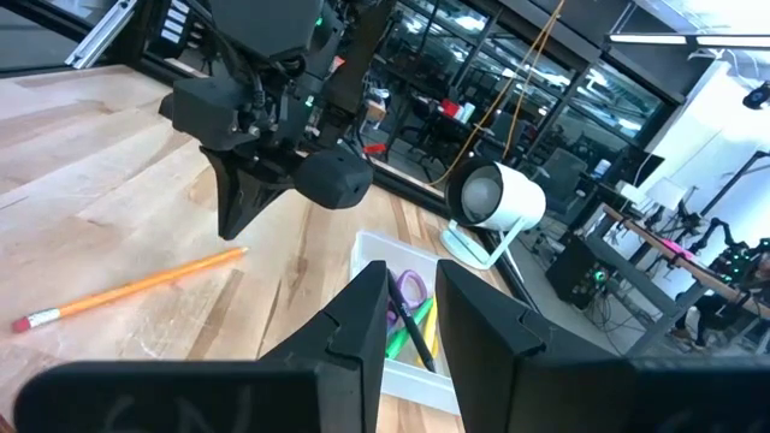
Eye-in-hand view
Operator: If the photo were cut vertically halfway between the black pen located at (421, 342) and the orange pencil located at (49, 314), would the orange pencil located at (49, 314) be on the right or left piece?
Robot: Left
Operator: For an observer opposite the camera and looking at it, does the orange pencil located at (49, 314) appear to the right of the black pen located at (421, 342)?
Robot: Yes
